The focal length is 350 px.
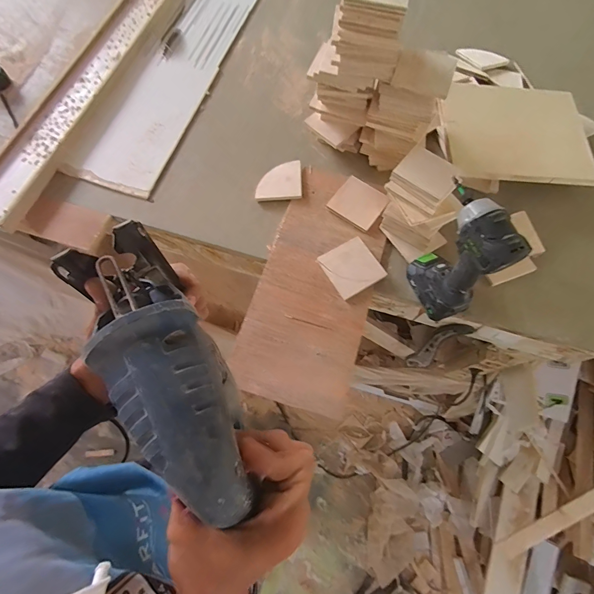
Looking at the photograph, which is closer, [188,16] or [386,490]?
[188,16]

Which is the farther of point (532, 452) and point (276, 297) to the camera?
point (532, 452)

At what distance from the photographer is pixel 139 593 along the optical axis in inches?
10.23

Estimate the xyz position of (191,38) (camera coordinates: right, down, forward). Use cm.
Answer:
(-26.5, -65.3, 89.1)

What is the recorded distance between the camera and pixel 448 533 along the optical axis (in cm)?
118.4

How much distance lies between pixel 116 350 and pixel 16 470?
0.751ft

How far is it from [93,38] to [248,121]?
443mm

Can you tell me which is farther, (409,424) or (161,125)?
(409,424)

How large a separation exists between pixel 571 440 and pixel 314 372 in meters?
0.943

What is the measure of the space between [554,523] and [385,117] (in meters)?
1.114

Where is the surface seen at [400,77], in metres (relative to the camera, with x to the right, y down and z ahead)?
(0.181, -0.384, 0.616)

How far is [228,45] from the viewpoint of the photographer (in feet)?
2.934

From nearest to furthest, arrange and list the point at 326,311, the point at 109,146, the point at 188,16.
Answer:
1. the point at 326,311
2. the point at 109,146
3. the point at 188,16

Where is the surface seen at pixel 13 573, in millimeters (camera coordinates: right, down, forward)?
(-164, 160, 204)

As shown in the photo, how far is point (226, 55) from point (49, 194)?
0.537 m

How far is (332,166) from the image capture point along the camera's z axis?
78.4cm

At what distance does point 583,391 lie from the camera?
1.051 metres

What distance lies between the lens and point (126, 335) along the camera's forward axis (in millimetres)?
219

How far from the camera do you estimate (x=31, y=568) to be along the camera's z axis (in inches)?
8.40

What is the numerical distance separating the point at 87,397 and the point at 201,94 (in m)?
0.760

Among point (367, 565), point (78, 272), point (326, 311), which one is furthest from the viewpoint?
point (367, 565)

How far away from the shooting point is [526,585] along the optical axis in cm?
105.1

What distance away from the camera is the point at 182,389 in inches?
8.40
